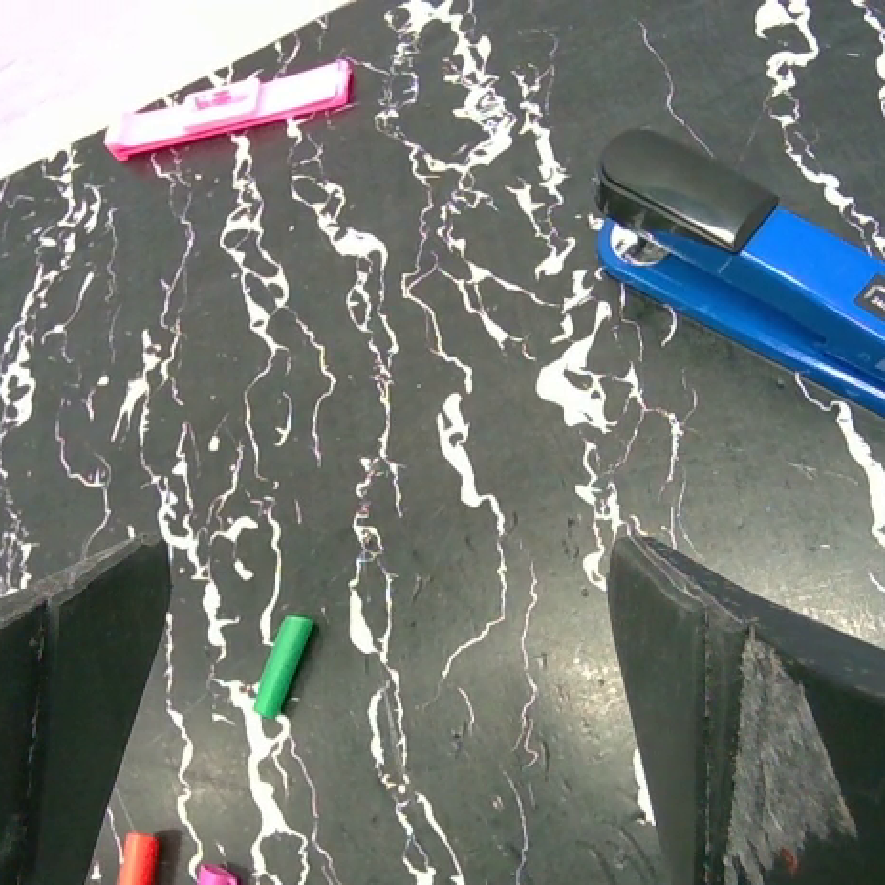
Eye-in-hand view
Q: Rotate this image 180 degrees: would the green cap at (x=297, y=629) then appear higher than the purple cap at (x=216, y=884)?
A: no
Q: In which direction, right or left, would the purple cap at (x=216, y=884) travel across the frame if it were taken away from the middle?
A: left
